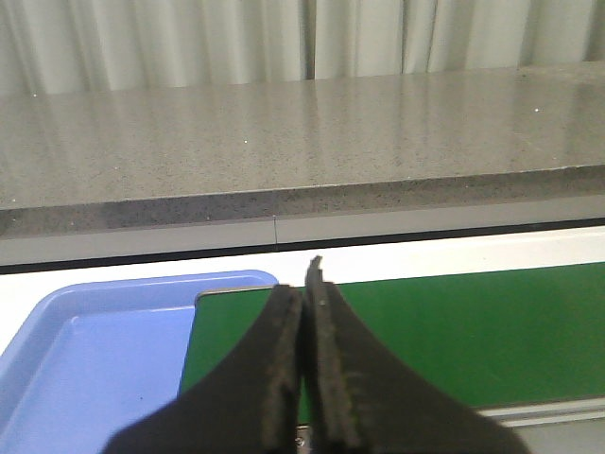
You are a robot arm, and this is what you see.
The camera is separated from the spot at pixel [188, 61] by 112.8 cm.
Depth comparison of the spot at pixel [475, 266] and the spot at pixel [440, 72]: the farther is the spot at pixel [440, 72].
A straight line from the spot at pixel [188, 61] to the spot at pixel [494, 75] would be 73.2 cm long.
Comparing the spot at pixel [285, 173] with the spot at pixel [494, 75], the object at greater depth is the spot at pixel [494, 75].
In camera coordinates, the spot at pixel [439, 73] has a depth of 115.9 cm.
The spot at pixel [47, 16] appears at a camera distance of 105.0 cm.
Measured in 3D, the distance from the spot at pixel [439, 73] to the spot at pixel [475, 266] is 71.6 cm.
